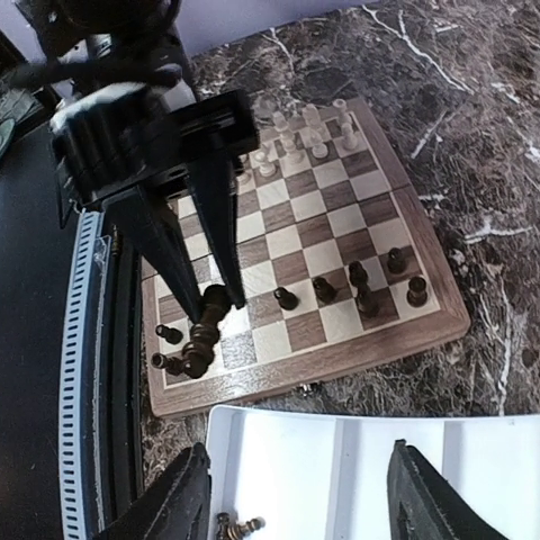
**For this frame, decide whether the end effector is aligned with the board seen at (329, 213) to within 15 millimetres.
A: Yes B: No**
B

**Figure out whether the dark pawn seen at (324, 289) lies left or right of the hand.
A: right B: left**
A

**Does the TCP fall short of the dark pawn seen at (324, 289) after 90 millimetres along its heading?
A: Yes B: No**
A

